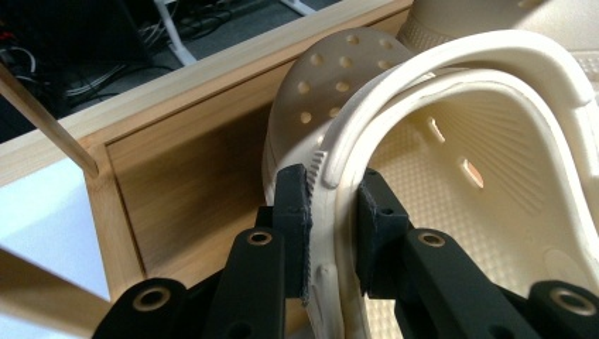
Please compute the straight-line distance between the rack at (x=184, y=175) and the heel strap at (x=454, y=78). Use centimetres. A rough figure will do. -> 19
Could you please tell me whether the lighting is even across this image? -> No, the lighting is uneven, with the upper left corner quite dark and the lower left much brighter.
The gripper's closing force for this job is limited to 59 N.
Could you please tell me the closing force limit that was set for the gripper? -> 59 N
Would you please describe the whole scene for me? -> A black two-jaw gripper is closed around the edges of cream-coloured clog-style footwear with ventilation holes. The footwear is at a light wooden rack or shelf, and there are dark cables on the floor in the background.
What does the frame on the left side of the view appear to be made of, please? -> Light-coloured wood
